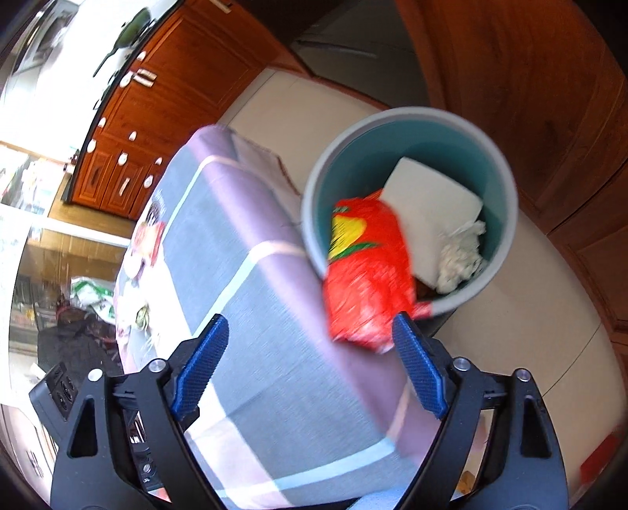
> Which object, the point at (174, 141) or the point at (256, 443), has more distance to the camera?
point at (174, 141)
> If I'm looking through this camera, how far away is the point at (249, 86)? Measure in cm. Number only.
110
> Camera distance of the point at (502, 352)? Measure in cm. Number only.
42
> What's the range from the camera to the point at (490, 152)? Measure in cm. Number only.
18
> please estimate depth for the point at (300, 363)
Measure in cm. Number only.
19
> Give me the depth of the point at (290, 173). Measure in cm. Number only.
88
